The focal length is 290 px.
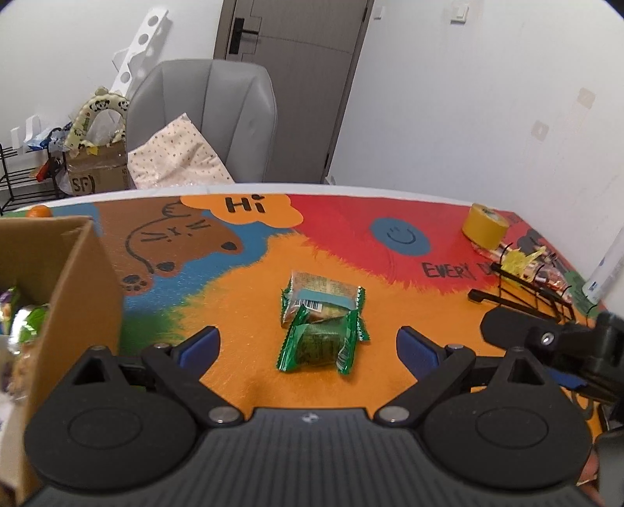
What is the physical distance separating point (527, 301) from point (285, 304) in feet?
1.155

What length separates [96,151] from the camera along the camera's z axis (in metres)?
1.102

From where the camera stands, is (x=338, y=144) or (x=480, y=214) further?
(x=338, y=144)

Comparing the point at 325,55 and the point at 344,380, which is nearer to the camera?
the point at 344,380

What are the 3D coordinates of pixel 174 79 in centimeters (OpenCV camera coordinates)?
(-40.6, -54.5, 68.2)

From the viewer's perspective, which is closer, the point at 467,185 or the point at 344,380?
the point at 344,380

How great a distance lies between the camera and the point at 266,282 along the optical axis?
273mm

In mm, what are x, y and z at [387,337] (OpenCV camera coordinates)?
(71, 69, 250)

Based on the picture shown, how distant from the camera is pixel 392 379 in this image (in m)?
0.216

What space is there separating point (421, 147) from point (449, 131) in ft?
0.560

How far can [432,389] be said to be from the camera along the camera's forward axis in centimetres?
7.0

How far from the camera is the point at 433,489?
36 millimetres

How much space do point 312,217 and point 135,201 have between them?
24.0 cm

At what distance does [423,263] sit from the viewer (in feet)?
1.160

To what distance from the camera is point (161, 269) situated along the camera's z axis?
255mm

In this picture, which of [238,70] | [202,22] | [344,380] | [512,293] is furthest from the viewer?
[202,22]

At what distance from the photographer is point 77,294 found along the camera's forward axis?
114 millimetres

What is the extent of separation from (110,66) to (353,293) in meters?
1.770

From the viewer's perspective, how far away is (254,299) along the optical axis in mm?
254

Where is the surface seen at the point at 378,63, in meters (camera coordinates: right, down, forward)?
(0.376, -1.080, 1.294)

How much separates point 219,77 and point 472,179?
35.02 inches

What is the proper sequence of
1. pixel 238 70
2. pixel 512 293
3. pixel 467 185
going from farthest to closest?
pixel 467 185, pixel 238 70, pixel 512 293

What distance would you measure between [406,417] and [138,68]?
175.0 cm
